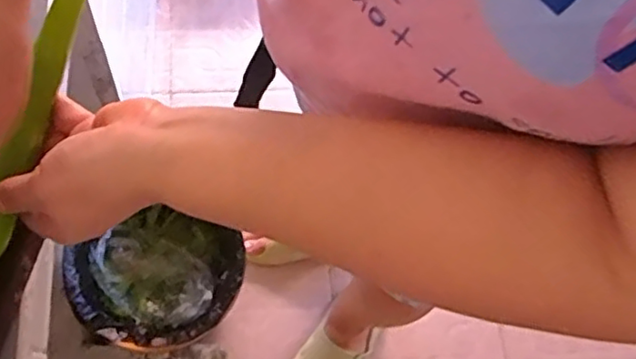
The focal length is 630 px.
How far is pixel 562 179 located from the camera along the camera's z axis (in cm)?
25.8

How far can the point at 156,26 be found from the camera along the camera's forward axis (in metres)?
1.272

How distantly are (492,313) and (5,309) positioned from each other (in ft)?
0.919

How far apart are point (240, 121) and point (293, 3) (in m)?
0.072

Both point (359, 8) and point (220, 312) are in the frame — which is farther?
point (220, 312)

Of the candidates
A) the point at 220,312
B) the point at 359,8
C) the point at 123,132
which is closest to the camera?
the point at 359,8

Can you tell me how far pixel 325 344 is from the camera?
1.092 meters

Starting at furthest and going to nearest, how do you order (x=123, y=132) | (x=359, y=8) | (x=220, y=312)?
(x=220, y=312), (x=123, y=132), (x=359, y=8)

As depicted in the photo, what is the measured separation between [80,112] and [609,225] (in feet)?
0.913

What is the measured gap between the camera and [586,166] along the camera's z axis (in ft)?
0.852

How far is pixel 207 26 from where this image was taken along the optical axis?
1289 mm

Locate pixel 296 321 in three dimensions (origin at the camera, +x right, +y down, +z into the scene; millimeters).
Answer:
(-45, 251, 1161)

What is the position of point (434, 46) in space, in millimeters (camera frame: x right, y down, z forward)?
(43, -51, 244)

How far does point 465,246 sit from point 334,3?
4.77 inches

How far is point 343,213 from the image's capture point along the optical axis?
0.277 meters

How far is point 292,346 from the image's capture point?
45.33 inches

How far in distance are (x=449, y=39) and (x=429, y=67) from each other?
0.075ft

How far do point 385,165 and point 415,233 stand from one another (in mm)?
32

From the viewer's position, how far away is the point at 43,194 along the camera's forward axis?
0.302 meters

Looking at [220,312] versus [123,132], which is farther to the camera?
[220,312]

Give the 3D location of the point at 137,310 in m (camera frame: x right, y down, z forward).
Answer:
(-0.283, 0.202, 0.971)

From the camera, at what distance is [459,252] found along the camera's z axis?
267 mm

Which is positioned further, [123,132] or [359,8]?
[123,132]
